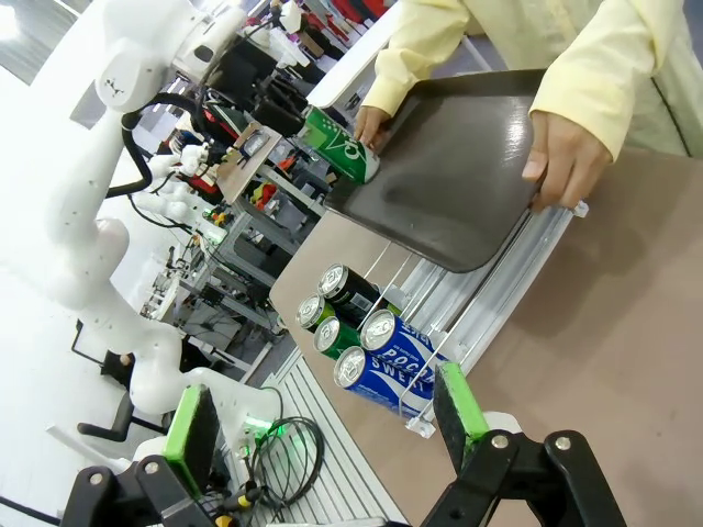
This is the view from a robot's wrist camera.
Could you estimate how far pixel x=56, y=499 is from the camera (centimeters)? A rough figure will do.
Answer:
about 212 centimeters
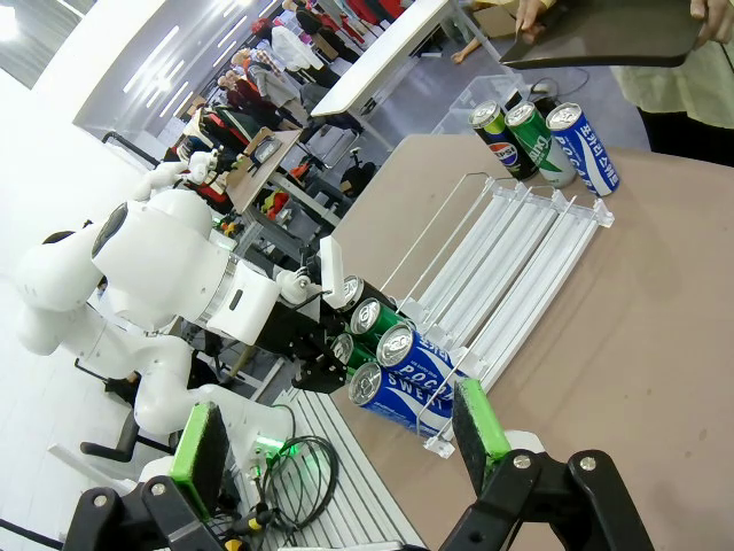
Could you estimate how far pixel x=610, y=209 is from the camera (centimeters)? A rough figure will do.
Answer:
about 49 centimeters
